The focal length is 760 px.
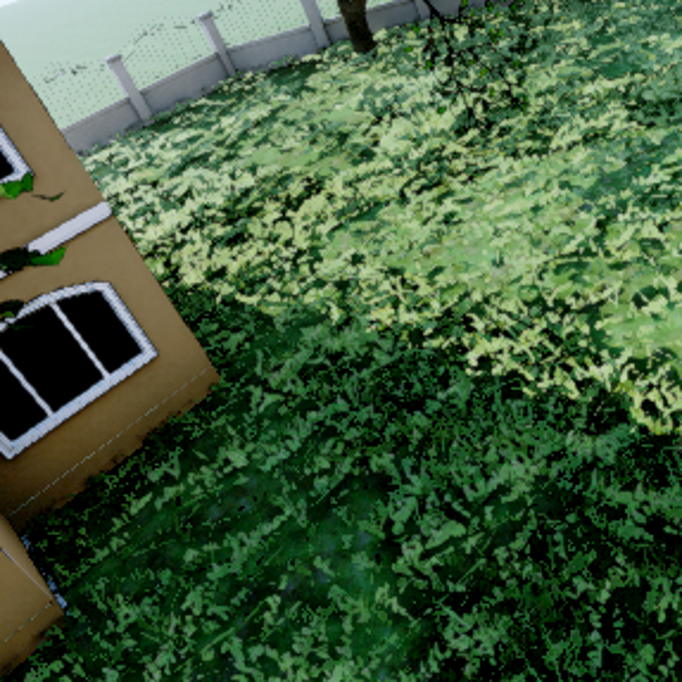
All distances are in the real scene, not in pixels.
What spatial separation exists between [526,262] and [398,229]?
329 centimetres

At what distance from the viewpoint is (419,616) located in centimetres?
808

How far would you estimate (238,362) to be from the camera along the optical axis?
12.9 metres

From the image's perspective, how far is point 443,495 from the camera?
9.05 meters

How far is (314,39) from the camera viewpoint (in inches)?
1044

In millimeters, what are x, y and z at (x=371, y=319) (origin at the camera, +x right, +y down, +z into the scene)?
(557, -377, 12461)

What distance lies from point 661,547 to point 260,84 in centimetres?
2206

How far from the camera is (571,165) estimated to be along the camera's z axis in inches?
541

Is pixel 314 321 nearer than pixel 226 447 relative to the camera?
No

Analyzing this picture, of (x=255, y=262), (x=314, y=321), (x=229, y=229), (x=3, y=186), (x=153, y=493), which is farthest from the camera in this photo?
(x=229, y=229)

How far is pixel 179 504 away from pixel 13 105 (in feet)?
17.6

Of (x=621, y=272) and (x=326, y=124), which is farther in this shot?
(x=326, y=124)

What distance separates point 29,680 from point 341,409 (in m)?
4.42

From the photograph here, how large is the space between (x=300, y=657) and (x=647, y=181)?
906 centimetres

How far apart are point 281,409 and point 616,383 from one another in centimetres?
476

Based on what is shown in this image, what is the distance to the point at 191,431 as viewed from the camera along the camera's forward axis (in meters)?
12.1

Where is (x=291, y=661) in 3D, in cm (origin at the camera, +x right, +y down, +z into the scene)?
(-40, 313, 823)

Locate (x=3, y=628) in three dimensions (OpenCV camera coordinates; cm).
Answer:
(-352, 306, 970)

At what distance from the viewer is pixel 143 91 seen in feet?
87.9

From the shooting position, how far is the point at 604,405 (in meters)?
9.17

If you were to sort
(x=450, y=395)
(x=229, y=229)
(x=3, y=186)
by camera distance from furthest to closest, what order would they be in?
1. (x=229, y=229)
2. (x=450, y=395)
3. (x=3, y=186)

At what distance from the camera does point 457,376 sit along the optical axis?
10.5 m

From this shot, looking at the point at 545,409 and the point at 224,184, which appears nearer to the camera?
the point at 545,409
